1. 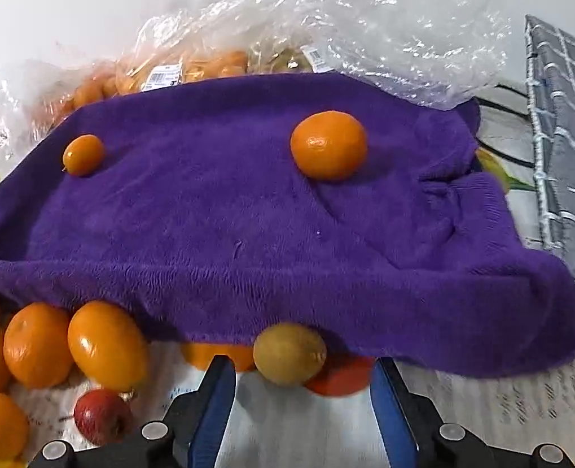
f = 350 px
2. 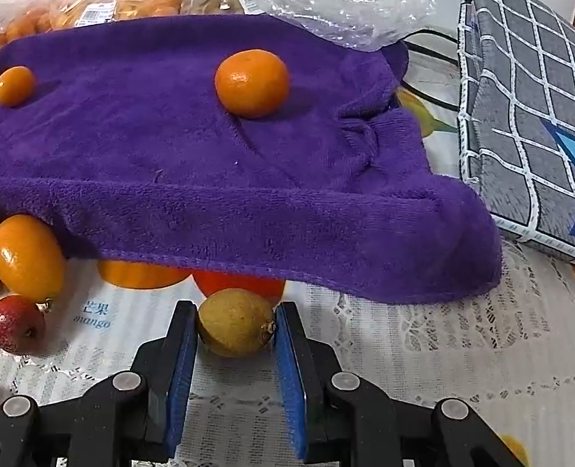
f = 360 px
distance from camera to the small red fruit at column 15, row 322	4 inches
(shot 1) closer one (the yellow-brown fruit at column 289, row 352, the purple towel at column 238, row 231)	The yellow-brown fruit
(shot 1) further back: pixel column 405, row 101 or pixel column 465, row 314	Pixel column 405, row 101
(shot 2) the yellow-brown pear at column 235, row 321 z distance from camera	4 inches
